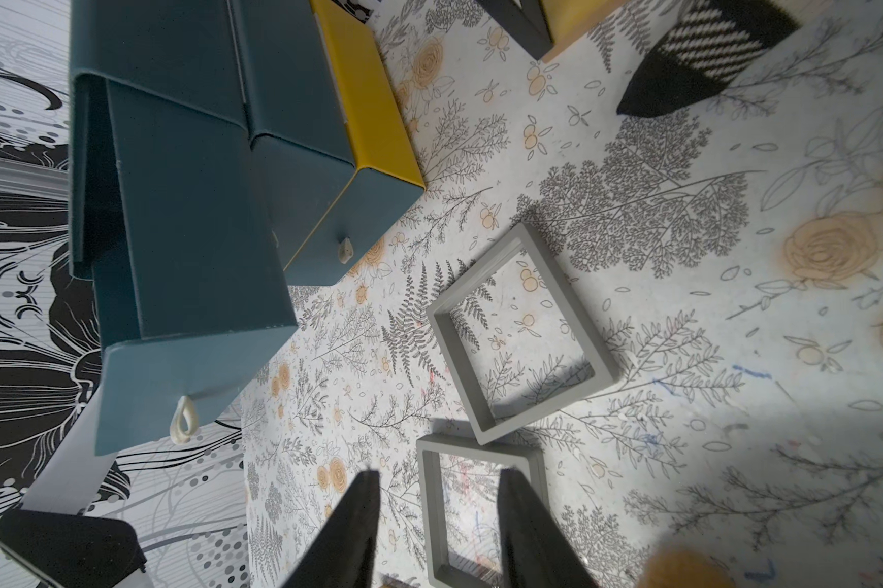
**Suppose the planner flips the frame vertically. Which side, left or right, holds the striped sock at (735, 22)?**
right

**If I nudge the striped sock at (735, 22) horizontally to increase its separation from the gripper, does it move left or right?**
right

